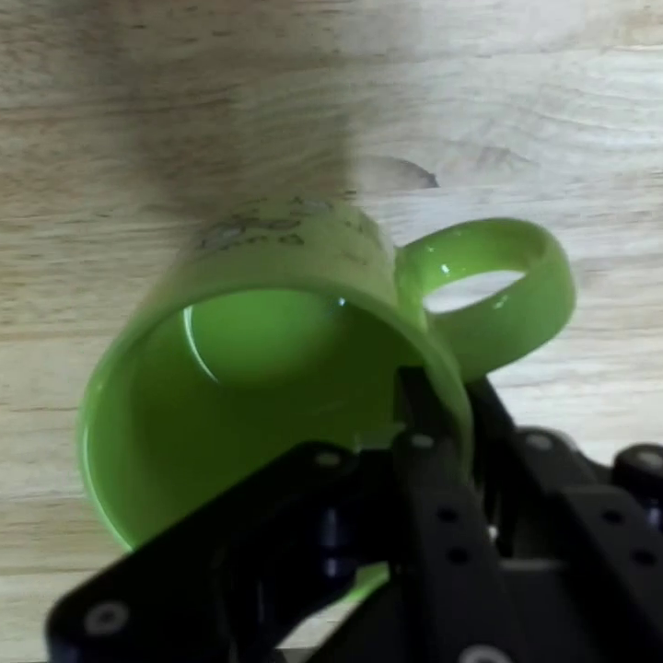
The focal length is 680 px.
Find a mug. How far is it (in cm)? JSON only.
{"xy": [280, 323], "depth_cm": 22.5}
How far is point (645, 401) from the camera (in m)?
0.34
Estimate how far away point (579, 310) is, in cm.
31.4
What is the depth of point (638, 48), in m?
0.27
